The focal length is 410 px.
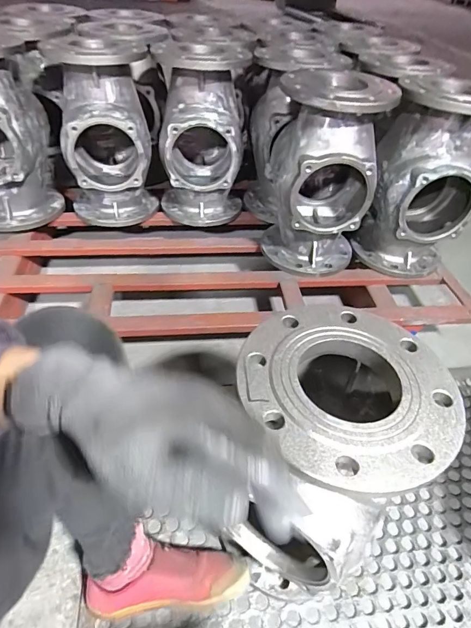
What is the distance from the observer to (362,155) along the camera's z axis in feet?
2.433

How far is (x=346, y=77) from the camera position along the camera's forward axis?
0.778 meters

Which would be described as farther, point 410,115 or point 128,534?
point 410,115

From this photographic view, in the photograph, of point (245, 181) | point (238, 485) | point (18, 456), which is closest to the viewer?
point (238, 485)

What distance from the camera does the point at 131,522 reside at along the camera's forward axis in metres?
0.480

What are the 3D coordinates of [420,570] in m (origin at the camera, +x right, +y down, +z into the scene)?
(0.277, 0.386, 0.602)

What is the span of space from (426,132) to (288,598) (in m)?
0.816

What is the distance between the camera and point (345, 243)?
0.993 meters

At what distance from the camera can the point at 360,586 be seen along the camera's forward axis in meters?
0.583

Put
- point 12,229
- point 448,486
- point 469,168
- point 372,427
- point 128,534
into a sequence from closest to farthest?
point 372,427 < point 128,534 < point 448,486 < point 469,168 < point 12,229

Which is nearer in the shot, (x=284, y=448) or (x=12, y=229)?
(x=284, y=448)

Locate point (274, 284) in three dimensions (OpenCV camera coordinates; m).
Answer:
(0.087, -0.066, 0.910)

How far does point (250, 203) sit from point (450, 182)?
0.498 meters

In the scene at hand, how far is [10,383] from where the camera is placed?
240mm

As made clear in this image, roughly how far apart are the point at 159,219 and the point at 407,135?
0.628 m

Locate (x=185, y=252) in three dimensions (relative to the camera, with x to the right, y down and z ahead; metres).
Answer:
(-0.143, -0.175, 1.164)

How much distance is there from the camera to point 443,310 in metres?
0.858

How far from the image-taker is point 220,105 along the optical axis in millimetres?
931

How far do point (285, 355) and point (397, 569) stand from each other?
43.5 centimetres

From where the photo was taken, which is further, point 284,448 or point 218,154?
point 218,154

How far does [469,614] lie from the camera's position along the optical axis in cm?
56.4

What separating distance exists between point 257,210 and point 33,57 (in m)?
0.668

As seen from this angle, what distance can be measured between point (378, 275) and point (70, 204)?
841 mm
